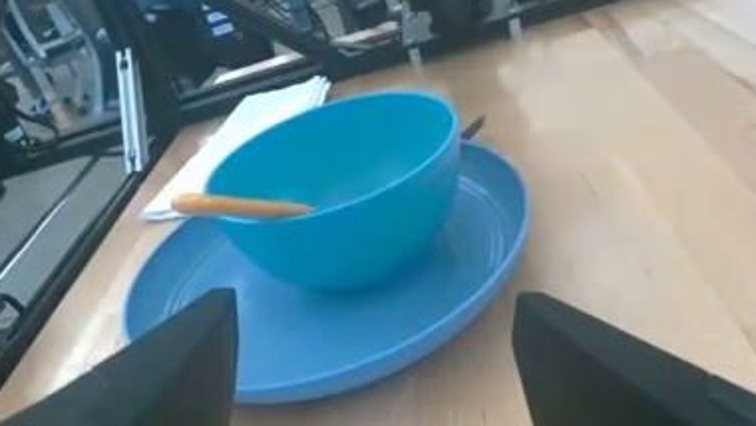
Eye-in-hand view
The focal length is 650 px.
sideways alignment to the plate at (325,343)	Left 1.2 cm.
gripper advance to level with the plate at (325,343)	20.7 cm.
